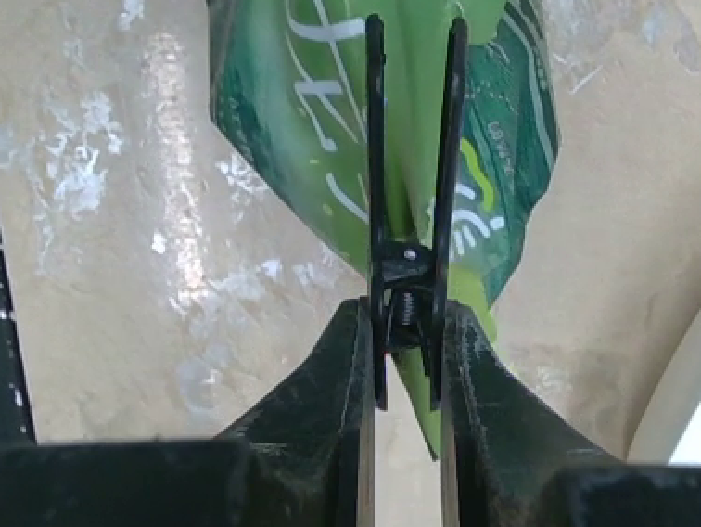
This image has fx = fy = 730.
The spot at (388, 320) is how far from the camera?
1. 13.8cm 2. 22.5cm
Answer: 1
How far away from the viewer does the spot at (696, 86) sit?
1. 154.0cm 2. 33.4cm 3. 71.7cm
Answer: 2
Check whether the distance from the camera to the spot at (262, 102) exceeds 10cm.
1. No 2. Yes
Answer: 2
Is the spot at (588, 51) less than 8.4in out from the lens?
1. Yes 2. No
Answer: 2
